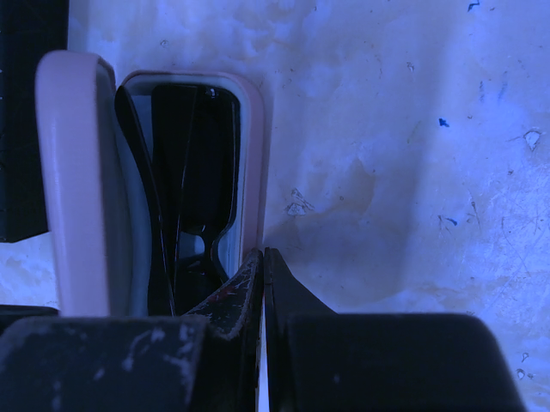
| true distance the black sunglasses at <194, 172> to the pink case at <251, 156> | 26 millimeters. |
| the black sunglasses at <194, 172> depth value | 142 millimeters. |
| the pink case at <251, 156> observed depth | 138 millimeters. |
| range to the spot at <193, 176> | 143 millimeters. |
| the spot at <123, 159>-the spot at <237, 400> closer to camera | The spot at <237, 400>. |
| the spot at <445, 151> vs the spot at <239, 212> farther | The spot at <239, 212>. |
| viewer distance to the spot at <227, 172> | 142 millimeters. |
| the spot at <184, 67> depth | 150 millimeters. |
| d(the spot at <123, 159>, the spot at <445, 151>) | 123 millimeters. |
